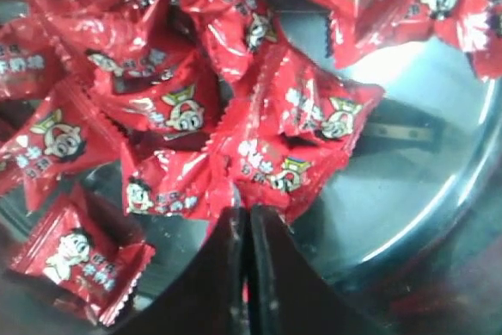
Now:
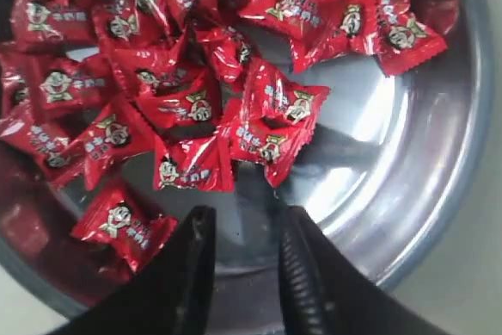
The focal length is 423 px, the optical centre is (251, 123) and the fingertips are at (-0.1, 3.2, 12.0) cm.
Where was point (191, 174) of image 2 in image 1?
[171, 203]
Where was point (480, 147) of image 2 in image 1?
out of view
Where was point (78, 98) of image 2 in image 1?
[1, 87]
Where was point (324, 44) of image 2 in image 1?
[391, 28]
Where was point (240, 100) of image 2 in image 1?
[247, 105]
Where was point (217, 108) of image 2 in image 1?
[213, 108]
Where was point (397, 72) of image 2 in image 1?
[499, 73]
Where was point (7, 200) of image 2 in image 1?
out of view
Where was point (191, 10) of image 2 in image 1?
out of view
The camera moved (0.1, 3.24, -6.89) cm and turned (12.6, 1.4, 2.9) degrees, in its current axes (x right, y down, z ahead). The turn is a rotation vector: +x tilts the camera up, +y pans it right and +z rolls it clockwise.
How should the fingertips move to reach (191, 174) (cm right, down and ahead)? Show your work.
Match in image 1: (171, 203)
Lens distortion: small
Corrected for the turn = (171, 203) rotated by (-12.6, -1.4, -2.9) degrees = (161, 311)
Shift in y = 311 - 174 = 137 px
Pixels from centre = 311 - 123 = 188 px
Depth = (focal length * move down - pixels from centre * move ahead) / shift = (423 * 3.24 - 188 * (-6.89)) / 137 = (1370.52 - (-1295.32)) / 137 = 2665.84 / 137 = 19.5 cm
Right of the camera = (x - centre x) * depth / focal length = (191 - 251) * 19.5 / 423 = -2.8 cm
Down from the camera = (y - centre y) * depth / focal length = (174 - 123) * 19.5 / 423 = 2.4 cm
Offset = (right, down, depth) - fingertips = (-2.8, 2.4, 19.5) - (-0.1, 3.2, 12.0) = (-2.7, -0.8, 7.5) cm
Between the fingers? no
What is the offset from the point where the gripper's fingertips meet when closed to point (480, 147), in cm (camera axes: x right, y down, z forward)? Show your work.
Match in image 1: out of view, so can't triangulate
Estimated depth ≈ 16.4 cm
Right of the camera = (x - centre x) * depth / focal length = (480 - 251) * 16.4 / 423 = 8.9 cm
Down from the camera = (y - centre y) * depth / focal length = (147 - 123) * 16.4 / 423 = 0.9 cm
Offset = (right, down, depth) - fingertips = (8.9, 0.9, 16.4) - (-0.1, 3.2, 12.0) = (9.0, -2.3, 4.4) cm
Between the fingers? no
